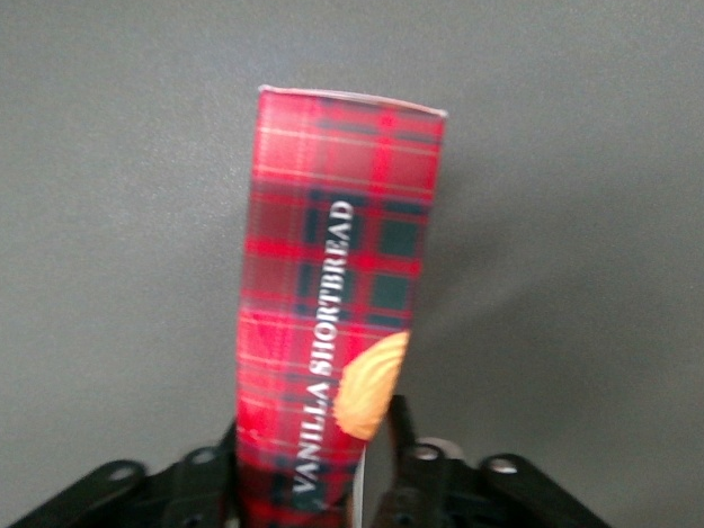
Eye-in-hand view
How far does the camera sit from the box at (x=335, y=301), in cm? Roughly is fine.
Close to 10 centimetres.
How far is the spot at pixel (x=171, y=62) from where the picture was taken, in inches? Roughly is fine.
Its depth is about 7 inches.
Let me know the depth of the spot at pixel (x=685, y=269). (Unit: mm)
Estimated at 197 millimetres.
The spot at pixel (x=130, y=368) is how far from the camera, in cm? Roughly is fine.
It's 21 centimetres away.
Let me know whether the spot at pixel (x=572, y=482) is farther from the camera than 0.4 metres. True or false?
false
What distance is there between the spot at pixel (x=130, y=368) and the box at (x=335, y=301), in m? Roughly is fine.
Roughly 0.15 metres.
